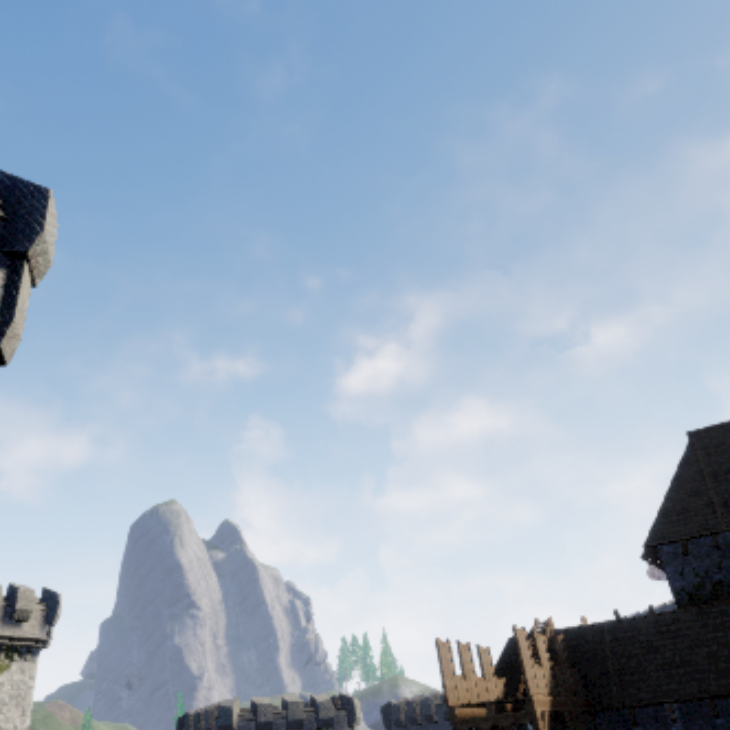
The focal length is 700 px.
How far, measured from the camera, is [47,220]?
14447 mm

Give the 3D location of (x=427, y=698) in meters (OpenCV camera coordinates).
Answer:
(4.81, 27.58, 68.19)

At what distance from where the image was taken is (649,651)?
108ft

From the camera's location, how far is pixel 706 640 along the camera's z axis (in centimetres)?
3217

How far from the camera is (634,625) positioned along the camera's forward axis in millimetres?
34219

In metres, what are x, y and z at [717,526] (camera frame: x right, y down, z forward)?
(15.43, 6.53, 34.81)

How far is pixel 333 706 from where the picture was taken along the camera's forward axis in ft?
199

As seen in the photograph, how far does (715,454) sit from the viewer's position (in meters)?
37.9

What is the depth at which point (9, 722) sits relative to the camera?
149 ft

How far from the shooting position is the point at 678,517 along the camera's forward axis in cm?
3621

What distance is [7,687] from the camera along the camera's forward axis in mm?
45823

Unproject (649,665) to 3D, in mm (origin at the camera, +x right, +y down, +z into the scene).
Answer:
(11288, 11545, 32610)
